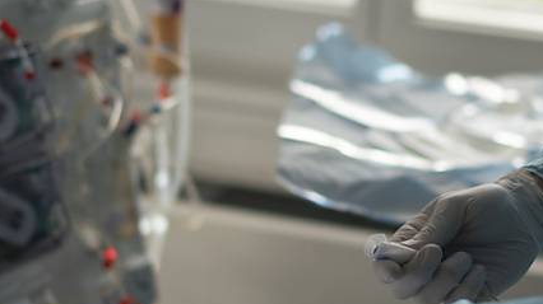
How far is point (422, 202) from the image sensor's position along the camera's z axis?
181 centimetres

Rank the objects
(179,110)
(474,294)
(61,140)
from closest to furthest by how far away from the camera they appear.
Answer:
(474,294) < (61,140) < (179,110)

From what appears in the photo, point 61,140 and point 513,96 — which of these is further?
point 513,96

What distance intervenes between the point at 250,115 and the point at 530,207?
1.42m

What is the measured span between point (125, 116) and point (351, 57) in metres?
0.52

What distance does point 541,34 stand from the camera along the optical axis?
2431 mm

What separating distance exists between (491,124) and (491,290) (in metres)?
0.97

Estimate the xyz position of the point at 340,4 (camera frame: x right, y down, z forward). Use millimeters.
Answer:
(137, -293, 2565)

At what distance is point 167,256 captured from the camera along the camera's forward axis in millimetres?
2382

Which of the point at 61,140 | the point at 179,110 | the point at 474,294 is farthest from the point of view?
the point at 179,110

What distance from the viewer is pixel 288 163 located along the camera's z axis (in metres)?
1.88

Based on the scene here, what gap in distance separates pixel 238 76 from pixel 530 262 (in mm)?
1508

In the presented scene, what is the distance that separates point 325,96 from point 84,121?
1.56ft

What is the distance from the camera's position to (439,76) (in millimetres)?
2486

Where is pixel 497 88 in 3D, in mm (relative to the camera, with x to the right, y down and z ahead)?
(403, -113, 2288)

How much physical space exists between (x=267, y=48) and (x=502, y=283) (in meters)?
1.48

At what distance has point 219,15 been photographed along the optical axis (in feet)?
8.56

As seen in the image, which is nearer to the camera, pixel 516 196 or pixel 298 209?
pixel 516 196

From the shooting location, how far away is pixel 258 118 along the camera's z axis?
2560 mm

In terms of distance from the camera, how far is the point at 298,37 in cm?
257

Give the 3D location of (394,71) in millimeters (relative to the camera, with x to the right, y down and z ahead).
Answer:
(218, -142, 2288)

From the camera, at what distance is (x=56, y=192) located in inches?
69.1

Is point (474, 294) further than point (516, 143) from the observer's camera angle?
No
